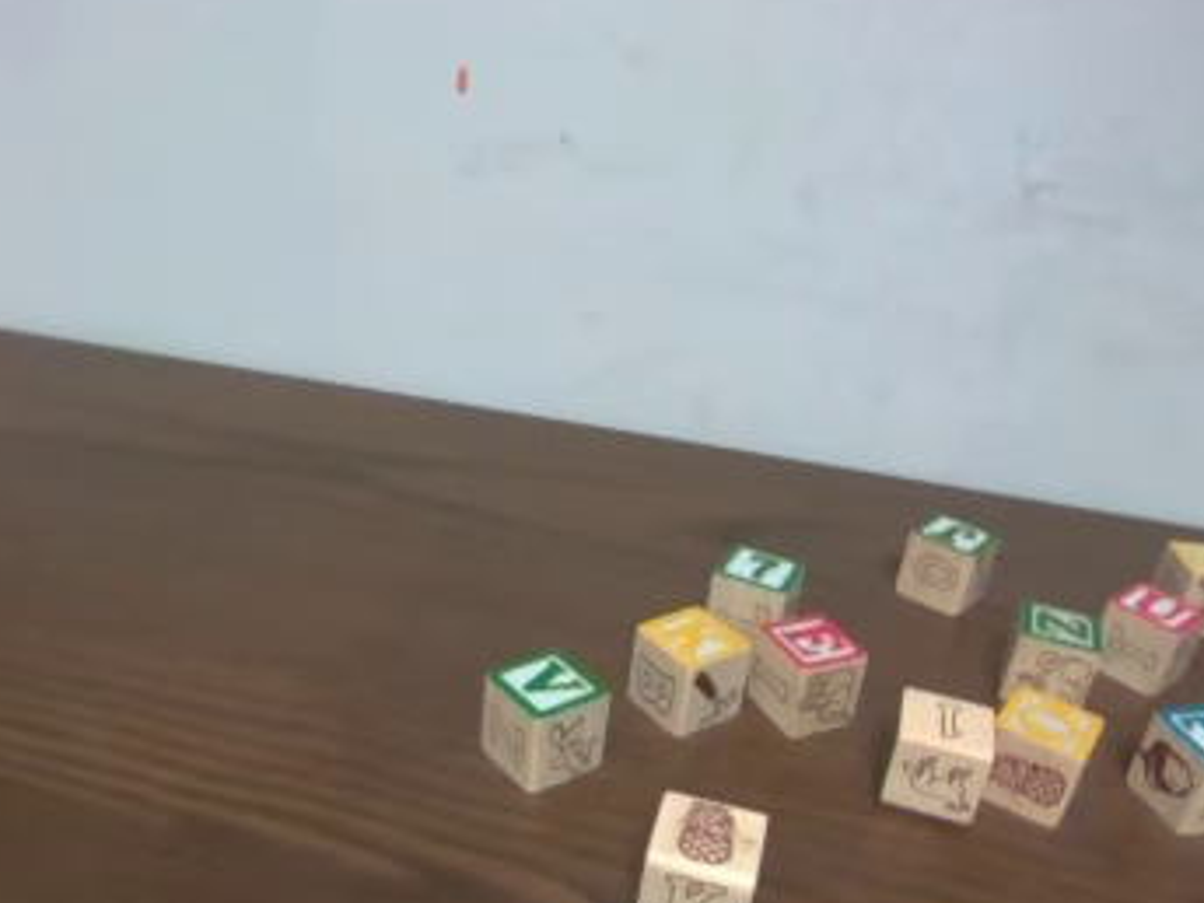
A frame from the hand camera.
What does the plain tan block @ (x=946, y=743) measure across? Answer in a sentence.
I'd estimate 29 millimeters.
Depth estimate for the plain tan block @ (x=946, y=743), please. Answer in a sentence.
I'd estimate 359 millimeters.
